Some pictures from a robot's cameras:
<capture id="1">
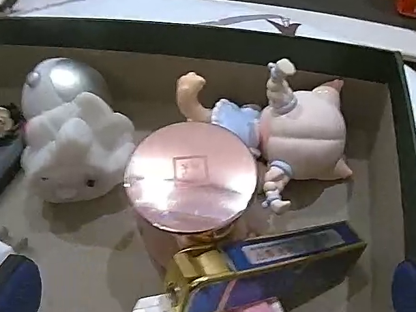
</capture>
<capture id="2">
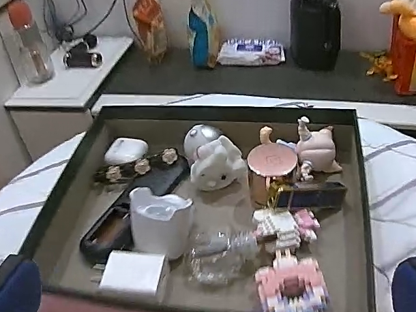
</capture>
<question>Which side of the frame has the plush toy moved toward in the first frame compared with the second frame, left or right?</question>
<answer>left</answer>
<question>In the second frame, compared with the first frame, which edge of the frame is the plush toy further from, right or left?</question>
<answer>left</answer>
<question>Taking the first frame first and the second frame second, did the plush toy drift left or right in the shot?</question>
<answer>right</answer>
